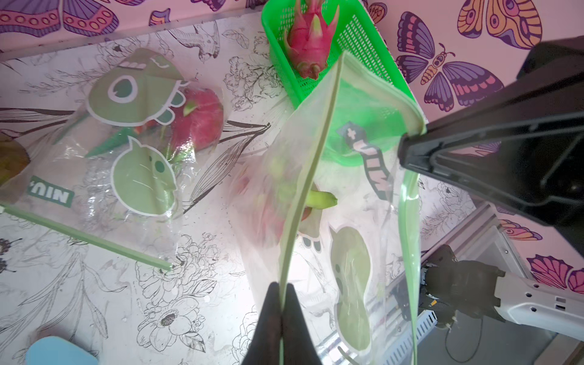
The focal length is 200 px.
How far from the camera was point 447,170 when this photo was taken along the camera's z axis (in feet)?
0.361

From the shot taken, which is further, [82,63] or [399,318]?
[399,318]

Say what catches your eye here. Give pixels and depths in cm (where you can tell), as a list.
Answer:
- zip-top bag [351,189]
- flat-lying bag [103,164]: 31.0 cm
- dragon fruit [311,44]: 43.3 cm

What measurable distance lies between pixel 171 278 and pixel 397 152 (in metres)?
0.402

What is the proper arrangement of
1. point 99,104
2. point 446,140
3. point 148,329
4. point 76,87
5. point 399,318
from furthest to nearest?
point 399,318
point 76,87
point 148,329
point 99,104
point 446,140

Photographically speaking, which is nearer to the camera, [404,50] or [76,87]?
[76,87]

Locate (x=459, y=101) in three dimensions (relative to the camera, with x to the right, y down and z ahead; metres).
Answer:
(0.481, -0.197, 0.554)

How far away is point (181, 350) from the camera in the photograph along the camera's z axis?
1.131 feet

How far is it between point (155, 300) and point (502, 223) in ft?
2.867

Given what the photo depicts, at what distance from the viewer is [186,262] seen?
1.225ft

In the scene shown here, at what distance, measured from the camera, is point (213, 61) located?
473 millimetres

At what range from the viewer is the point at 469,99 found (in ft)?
1.749

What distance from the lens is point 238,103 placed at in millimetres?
466

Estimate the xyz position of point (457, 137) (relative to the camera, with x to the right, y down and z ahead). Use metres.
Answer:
(0.087, -0.019, 0.101)

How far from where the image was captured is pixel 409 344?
44.9 cm

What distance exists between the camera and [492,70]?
477 millimetres

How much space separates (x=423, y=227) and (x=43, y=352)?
29.39 inches

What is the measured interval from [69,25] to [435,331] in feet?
3.230
